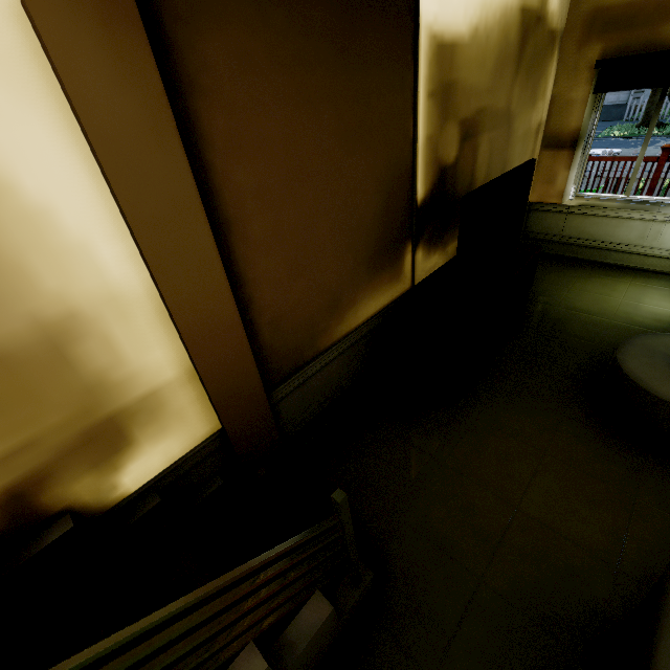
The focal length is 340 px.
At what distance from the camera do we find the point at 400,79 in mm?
2082

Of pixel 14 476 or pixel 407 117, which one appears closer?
pixel 14 476

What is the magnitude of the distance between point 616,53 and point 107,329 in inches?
206

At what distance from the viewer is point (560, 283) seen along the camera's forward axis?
4.13 m

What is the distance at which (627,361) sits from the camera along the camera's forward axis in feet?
8.05

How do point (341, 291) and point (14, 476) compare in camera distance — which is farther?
point (341, 291)

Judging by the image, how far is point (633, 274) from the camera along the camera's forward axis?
161 inches

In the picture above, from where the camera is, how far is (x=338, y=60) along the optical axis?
172cm

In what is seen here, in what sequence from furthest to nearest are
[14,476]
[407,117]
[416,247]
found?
[416,247]
[407,117]
[14,476]

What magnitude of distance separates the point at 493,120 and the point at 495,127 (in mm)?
90

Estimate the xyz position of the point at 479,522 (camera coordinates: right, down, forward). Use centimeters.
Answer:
(87, 113, 202)

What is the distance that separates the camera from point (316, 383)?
246 cm

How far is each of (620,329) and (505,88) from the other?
8.37 ft

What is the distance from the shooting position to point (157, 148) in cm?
123

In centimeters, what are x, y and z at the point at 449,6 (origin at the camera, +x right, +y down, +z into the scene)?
(75, -215, 219)

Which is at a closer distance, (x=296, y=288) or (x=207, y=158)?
(x=207, y=158)

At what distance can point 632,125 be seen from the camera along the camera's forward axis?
15.6 m

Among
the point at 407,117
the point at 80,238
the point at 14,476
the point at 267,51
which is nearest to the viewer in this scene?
the point at 80,238

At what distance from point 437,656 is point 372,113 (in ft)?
9.44

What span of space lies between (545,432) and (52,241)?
3025mm

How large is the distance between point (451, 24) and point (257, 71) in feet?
5.55

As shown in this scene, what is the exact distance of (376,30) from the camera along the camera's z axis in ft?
6.00

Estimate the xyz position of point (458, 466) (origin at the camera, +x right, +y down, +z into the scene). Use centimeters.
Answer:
(86, 91, 233)
